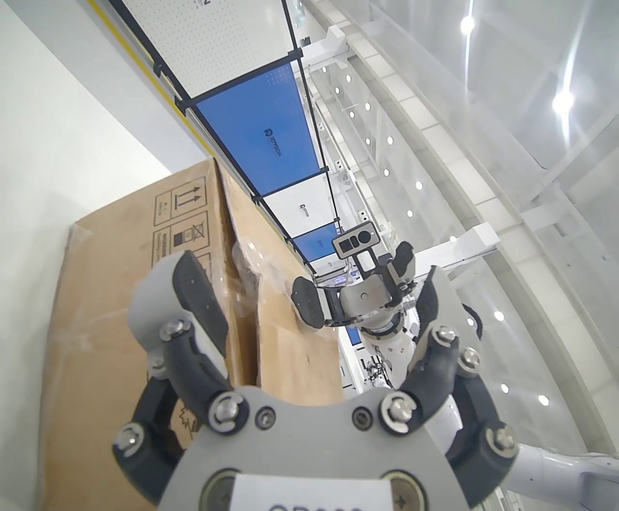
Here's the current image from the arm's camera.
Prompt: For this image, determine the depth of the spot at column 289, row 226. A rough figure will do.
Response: 410 cm

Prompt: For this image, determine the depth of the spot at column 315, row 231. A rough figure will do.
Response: 445 cm

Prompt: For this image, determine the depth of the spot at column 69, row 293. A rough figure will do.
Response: 18 cm

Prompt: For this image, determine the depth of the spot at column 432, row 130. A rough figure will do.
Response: 599 cm

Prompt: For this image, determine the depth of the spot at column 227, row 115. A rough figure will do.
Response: 219 cm

